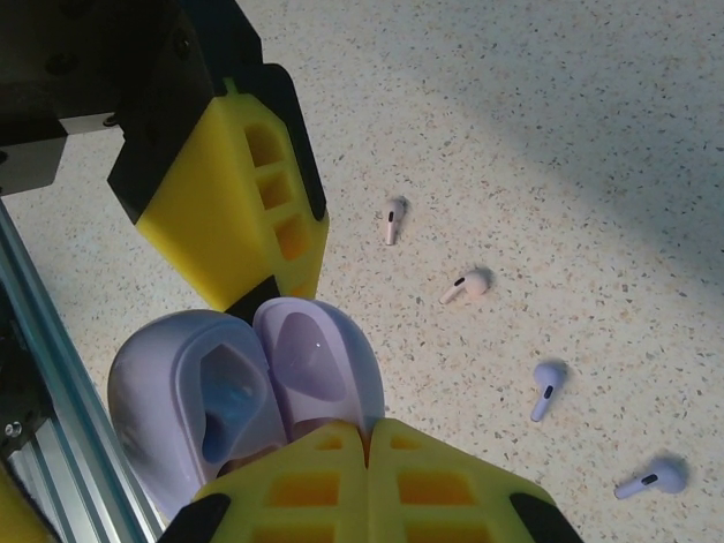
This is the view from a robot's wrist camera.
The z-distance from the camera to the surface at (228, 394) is 83 millimeters.
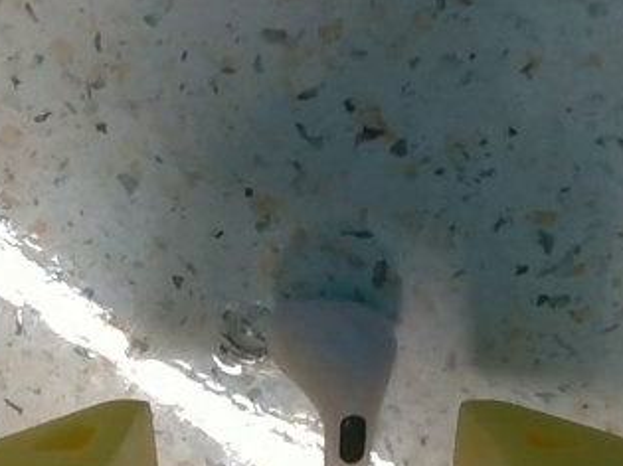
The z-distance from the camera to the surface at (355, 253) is 102 millimeters.
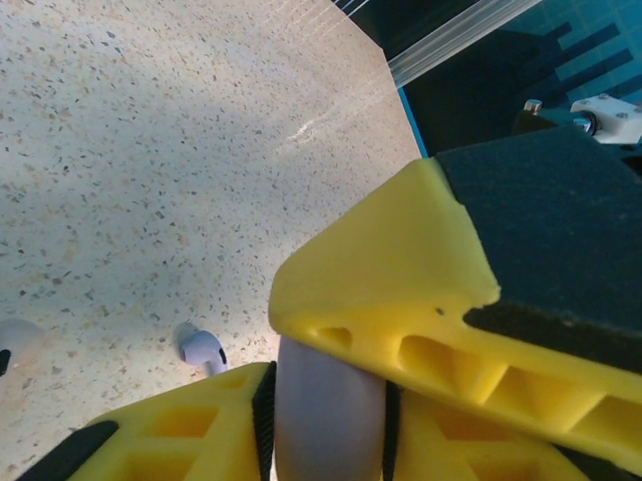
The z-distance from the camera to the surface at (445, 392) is 58 millimeters.
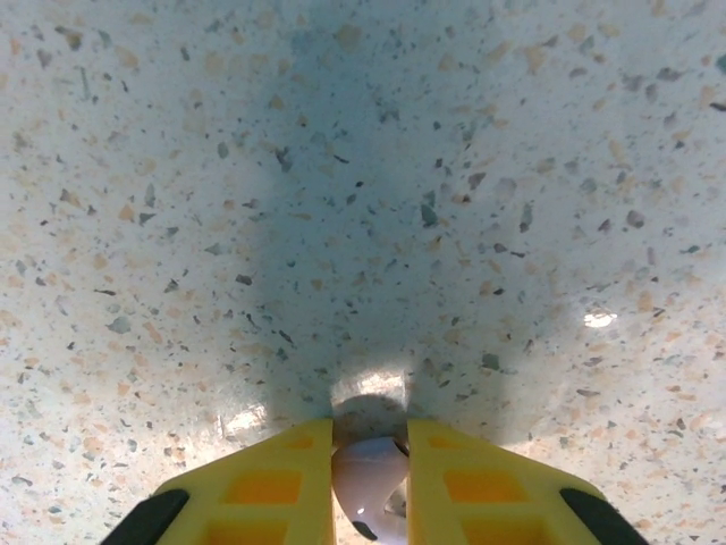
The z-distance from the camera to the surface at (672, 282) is 77 millimeters.
